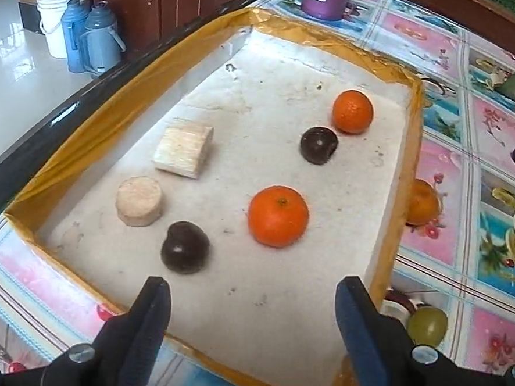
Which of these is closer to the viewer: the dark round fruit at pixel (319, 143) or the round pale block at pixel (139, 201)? The round pale block
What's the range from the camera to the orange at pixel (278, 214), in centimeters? 19.4cm
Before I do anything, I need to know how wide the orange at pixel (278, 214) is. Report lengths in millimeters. 34mm
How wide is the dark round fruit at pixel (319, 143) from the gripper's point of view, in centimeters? 2.6cm
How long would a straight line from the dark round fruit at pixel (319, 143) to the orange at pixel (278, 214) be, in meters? 0.079m
